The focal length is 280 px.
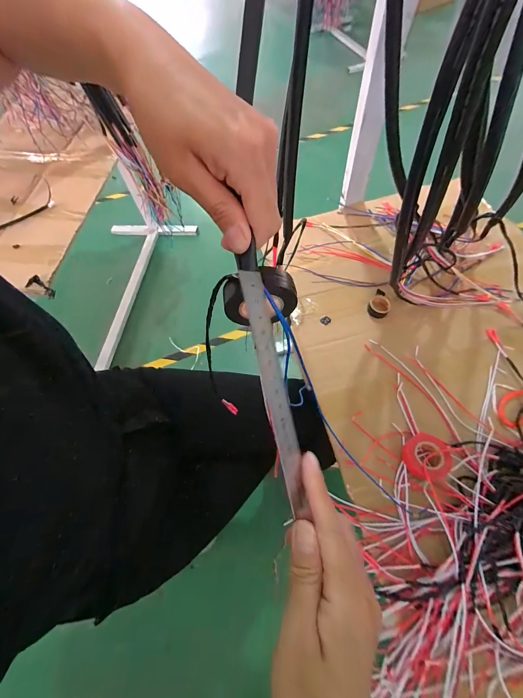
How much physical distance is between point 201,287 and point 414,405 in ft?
3.801

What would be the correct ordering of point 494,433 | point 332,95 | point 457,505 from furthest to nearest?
1. point 332,95
2. point 494,433
3. point 457,505

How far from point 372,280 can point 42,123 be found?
1095mm

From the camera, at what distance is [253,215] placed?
178 mm

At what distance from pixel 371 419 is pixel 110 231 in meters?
1.651

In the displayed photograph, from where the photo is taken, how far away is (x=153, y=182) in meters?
0.943

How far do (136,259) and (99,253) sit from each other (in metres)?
0.209

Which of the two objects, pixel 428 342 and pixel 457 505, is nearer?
pixel 457 505

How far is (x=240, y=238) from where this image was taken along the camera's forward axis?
0.603 ft

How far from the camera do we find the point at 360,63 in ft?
6.365

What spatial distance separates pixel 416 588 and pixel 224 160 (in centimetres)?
45.4

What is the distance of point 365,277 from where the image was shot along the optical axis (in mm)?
540

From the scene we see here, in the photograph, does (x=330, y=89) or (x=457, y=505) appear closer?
(x=457, y=505)

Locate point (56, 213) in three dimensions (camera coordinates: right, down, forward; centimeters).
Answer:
(-52.1, -34.5, 72.3)

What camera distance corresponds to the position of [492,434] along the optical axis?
1.341 feet

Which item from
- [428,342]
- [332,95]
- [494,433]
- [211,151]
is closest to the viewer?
[211,151]

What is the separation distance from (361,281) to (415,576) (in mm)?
441

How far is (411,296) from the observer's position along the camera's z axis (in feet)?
1.616

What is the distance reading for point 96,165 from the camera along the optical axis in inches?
31.25

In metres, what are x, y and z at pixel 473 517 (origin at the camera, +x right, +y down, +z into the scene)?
(0.263, 0.208, 0.353)

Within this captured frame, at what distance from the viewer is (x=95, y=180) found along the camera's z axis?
0.778 meters

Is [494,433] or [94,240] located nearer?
[494,433]

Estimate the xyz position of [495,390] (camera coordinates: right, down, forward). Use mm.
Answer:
(356, 63, 434)
